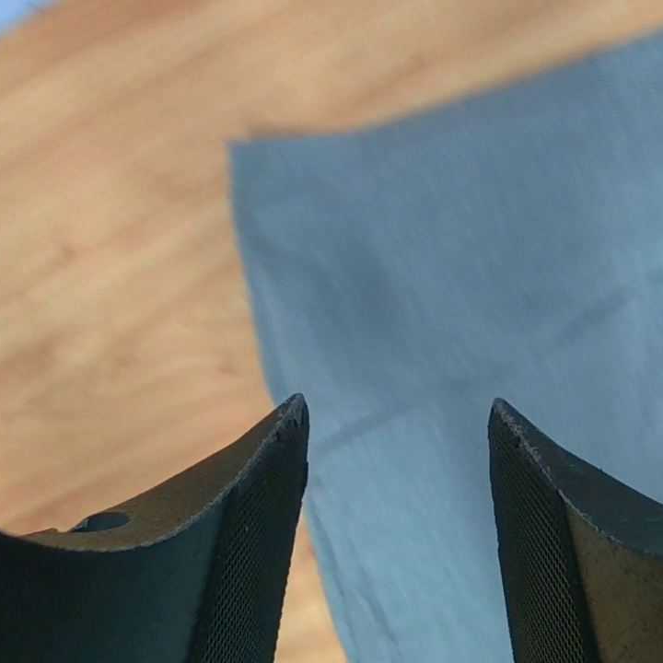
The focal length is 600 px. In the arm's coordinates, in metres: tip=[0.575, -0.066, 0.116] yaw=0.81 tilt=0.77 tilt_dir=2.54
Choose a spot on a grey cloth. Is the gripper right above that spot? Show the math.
Grey cloth: pixel (651, 245)
Spot straight below the gripper: (434, 356)
Gap right in the image ≈ 0.081 m
Gap up in the image ≈ 0.045 m
Image right, in the arm's axes = (cos(yaw), sin(yaw)) = (cos(0.81), sin(0.81)) = (0.689, 0.724)
Image up, in the arm's axes = (-sin(yaw), cos(yaw)) = (-0.724, 0.689)
Move = gap right · image right + gap up · image up = 0.081 · (0.689, 0.724) + 0.045 · (-0.724, 0.689) = (0.023, 0.090) m
Goal = tip + move = (0.575, -0.066) + (0.023, 0.090) = (0.598, 0.024) m
Length of the move = √(0.023² + 0.090²) = 0.093 m
Lined up (within 0.02 m)? 0.093 ≥ 0.02, so no
